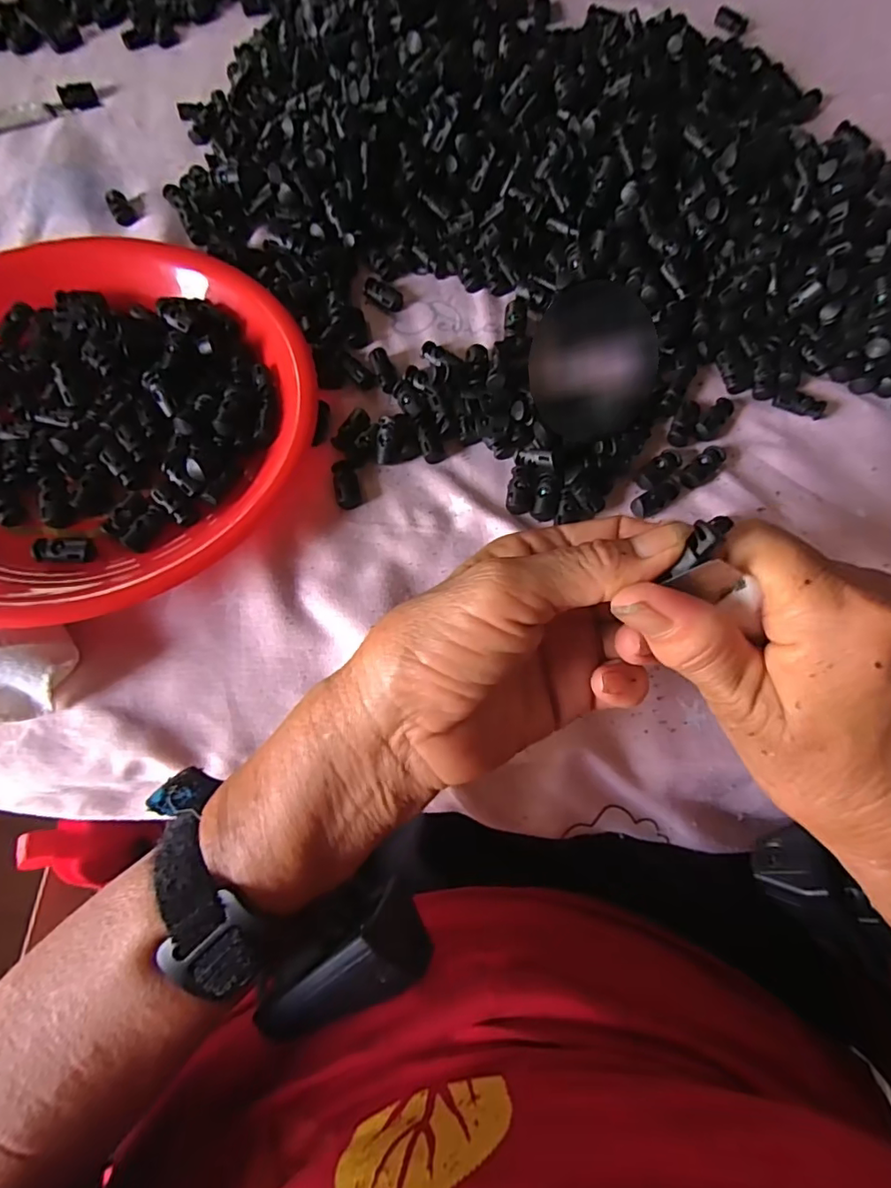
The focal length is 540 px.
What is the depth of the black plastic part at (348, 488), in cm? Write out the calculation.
Endpoints: (342, 460), (351, 510)
Physical size ≈ 3.0 cm
Apparent size = √((351 - 342)² + (510 - 460)²) = 51 px
Distance from the camera = focal length × physical size / apparent size = 540 × 3.0 / 51 = 31.8 cm
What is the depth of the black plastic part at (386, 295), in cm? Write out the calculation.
Endpoints: (364, 281), (403, 309)
Physical size ≈ 3.2 cm
Apparent size = √((403 - 364)² + (309 - 281)²) = 48 px
Distance from the camera = focal length × physical size / apparent size = 540 × 3.2 / 48 = 36.0 cm
